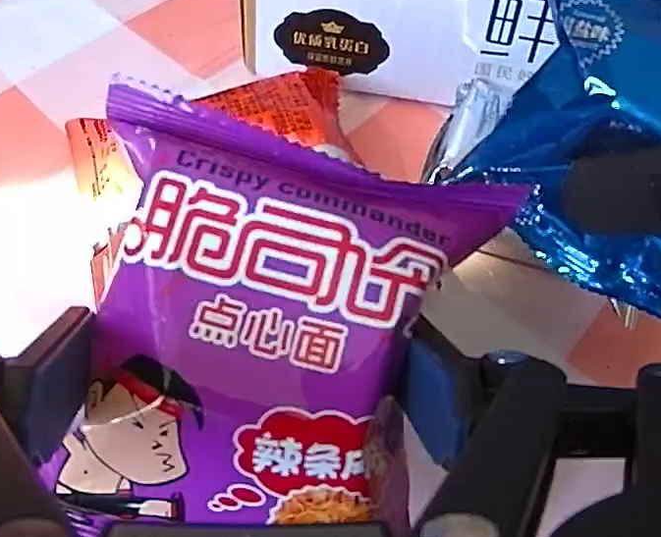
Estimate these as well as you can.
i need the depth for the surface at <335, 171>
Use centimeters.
13.5 cm.

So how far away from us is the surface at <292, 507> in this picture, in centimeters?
12.9 cm.

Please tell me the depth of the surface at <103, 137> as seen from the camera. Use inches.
9.0 in.

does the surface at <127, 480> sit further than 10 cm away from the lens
Yes.

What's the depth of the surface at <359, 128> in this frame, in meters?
0.272 m.

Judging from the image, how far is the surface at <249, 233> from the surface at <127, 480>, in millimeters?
52 mm.

